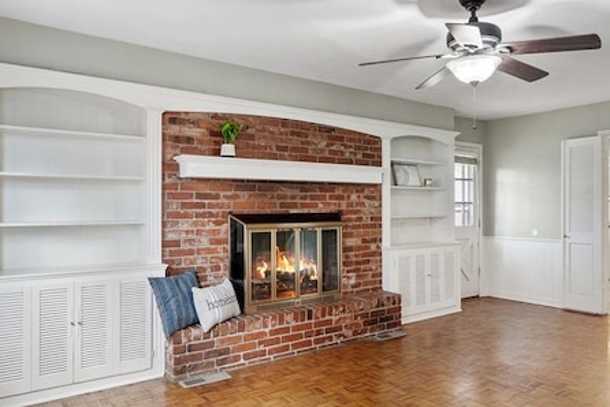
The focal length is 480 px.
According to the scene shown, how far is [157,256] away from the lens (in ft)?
13.1

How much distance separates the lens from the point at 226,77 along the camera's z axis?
14.5ft

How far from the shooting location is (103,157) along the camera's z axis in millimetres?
4079

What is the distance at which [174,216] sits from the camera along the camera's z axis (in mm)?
4112

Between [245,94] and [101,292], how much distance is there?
6.95 feet

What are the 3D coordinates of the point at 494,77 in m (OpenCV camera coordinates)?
(1.92, -1.28, 4.79)

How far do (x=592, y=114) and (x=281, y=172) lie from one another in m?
4.20

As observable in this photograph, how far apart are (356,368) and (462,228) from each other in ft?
11.9

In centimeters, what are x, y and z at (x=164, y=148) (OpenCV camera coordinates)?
(-116, -46, 408)

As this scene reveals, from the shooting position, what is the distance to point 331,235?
196 inches

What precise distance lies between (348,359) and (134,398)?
1748mm

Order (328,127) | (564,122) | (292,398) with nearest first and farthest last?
(292,398), (328,127), (564,122)

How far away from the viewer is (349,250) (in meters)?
5.18

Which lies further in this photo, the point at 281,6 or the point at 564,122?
the point at 564,122

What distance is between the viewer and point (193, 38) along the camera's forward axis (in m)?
3.82

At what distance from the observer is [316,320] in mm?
4515

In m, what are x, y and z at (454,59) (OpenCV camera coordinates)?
(0.91, -0.87, 2.88)

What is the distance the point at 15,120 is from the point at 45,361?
178 cm

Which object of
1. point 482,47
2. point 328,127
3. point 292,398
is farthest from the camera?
point 328,127

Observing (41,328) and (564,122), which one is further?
(564,122)

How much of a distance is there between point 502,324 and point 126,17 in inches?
190

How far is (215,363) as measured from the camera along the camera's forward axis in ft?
12.9

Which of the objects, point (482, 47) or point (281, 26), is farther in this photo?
point (281, 26)
